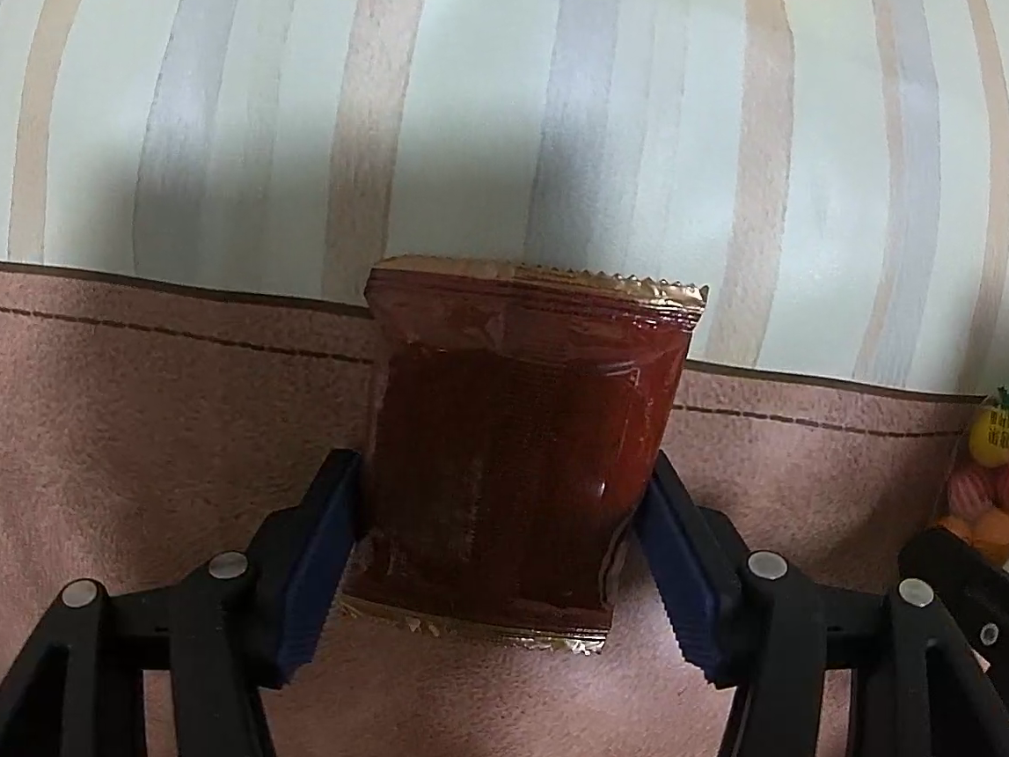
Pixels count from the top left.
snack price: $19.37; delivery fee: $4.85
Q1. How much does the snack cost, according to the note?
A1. The snack costs $19.37.

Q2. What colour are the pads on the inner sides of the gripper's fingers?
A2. Dark blue

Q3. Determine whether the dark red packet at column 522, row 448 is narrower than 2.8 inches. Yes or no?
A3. yes

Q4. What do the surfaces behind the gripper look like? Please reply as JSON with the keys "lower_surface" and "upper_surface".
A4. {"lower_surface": "brownish-pink, suede-like material with a stitched edge", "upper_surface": "pale with vertical stripes"}

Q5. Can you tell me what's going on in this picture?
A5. A black two-fingered gripper is holding a shiny dark red packet with gold crimped ends above a brownish, stitched surface, with a pale striped surface behind it.

